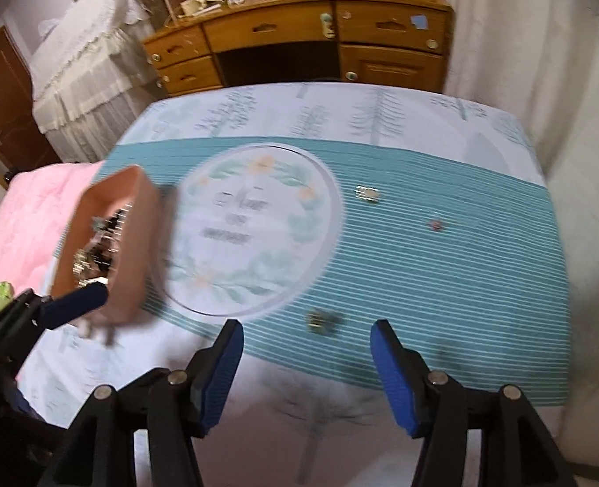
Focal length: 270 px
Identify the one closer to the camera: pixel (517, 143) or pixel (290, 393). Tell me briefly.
Pixel (290, 393) is nearer the lens.
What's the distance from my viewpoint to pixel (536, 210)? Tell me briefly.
Depth: 198 mm.
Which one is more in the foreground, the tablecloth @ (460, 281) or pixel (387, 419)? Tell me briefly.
Pixel (387, 419), it seems.
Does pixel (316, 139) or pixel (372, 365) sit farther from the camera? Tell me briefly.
Pixel (316, 139) sits farther back.
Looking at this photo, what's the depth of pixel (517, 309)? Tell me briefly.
Depth: 163 mm.
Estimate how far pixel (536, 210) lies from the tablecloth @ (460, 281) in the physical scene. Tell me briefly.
Around 137 mm, point to point.
